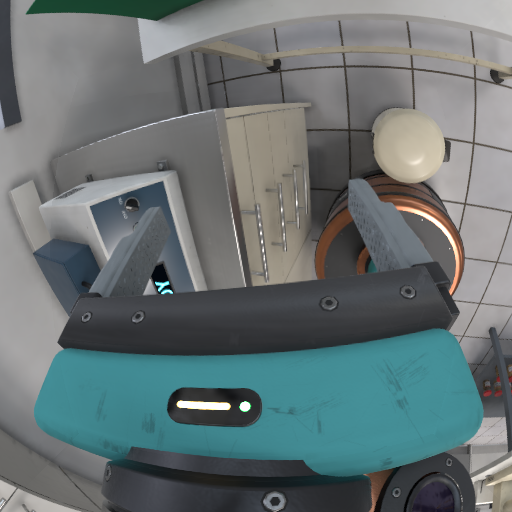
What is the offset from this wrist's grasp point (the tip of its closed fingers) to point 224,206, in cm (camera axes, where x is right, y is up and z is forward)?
(-5.2, 5.4, 28.7)

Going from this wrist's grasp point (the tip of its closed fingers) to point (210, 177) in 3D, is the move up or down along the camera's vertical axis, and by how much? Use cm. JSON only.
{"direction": "up", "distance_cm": 10.0}

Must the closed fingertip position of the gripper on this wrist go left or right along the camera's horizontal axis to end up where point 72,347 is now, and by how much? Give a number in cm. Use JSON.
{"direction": "left", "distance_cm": 5.4}

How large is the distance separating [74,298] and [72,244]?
105mm

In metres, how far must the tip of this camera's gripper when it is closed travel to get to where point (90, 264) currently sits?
0.402

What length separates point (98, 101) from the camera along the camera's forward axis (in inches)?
27.27

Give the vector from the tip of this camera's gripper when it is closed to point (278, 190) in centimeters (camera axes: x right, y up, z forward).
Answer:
(5.8, 13.5, 49.4)

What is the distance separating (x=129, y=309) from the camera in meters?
0.069

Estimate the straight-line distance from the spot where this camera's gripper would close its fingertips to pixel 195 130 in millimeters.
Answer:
300

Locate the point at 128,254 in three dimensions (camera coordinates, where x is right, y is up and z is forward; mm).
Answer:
(-61, 1, 115)

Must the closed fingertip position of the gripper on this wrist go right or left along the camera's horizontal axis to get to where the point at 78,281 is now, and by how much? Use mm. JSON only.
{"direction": "left", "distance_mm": 314}

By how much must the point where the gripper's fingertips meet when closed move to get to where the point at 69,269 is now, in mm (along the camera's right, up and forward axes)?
(-319, -52, 222)

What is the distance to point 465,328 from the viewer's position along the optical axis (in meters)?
1.288

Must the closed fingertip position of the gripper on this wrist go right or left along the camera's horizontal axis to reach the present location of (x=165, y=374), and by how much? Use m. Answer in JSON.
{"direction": "left", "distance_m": 0.018}

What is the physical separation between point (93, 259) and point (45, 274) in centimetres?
17.2

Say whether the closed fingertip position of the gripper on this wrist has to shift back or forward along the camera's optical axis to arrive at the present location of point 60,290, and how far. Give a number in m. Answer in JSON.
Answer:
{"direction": "forward", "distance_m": 0.294}

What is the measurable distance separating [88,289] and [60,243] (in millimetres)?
135

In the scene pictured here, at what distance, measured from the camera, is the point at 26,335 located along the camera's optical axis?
1.842 ft

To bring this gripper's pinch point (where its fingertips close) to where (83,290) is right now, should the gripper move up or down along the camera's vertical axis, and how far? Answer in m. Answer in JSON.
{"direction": "down", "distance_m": 0.092}

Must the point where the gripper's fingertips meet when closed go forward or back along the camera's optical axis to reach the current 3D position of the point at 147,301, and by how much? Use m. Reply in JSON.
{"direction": "back", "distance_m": 0.080}
